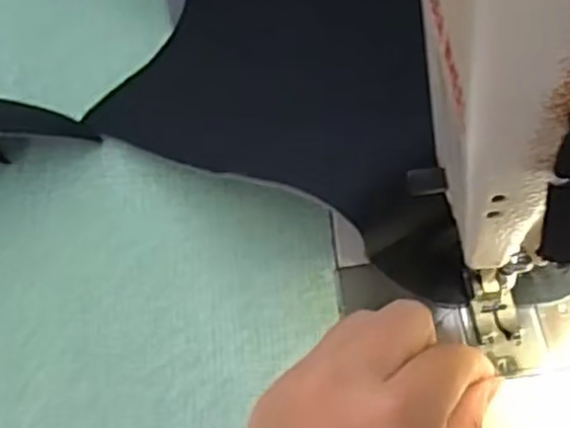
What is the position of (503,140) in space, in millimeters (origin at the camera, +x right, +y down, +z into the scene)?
(53, -18, 177)

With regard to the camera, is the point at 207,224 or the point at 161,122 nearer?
the point at 207,224

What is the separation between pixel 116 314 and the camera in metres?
0.344

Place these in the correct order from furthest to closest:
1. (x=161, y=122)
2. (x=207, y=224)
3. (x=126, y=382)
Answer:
(x=161, y=122) > (x=207, y=224) > (x=126, y=382)

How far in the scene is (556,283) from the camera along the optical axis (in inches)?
12.60

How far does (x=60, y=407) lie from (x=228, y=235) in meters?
0.097

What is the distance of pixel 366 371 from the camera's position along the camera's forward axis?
0.233m

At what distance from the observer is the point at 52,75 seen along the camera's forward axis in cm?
43.4

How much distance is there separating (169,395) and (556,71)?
0.712 ft

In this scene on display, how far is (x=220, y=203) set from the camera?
36.7 centimetres

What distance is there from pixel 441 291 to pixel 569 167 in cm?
17.1

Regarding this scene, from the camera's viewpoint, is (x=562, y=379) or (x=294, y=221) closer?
(x=562, y=379)

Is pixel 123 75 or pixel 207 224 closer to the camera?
pixel 207 224

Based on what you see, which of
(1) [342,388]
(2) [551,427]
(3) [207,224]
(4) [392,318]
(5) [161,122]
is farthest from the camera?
(5) [161,122]

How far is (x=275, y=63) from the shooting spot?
401 millimetres

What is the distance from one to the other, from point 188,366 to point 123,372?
2.6 cm

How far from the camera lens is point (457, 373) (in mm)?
240

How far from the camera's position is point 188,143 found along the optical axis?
38.9 cm

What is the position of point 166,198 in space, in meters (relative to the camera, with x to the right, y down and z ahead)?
(-0.054, -0.008, 0.375)

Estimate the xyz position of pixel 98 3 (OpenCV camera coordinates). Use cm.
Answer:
(-10.6, -12.3, 46.6)

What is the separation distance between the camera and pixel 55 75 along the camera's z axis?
43.4 cm

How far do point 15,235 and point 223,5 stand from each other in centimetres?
15.8

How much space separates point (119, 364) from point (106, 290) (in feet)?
0.122
